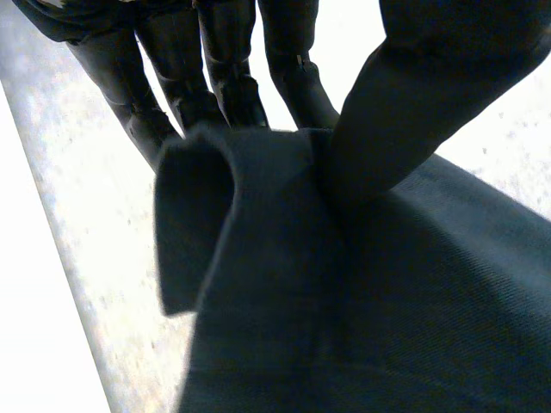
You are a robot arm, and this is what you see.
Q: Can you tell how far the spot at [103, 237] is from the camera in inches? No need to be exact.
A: 28 inches.
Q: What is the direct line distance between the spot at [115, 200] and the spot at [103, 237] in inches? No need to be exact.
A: 3 inches.
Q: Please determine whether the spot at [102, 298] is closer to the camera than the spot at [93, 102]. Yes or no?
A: Yes.
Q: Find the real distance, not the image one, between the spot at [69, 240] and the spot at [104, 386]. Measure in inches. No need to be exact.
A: 12 inches.
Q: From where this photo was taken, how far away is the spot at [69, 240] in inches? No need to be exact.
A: 28 inches.
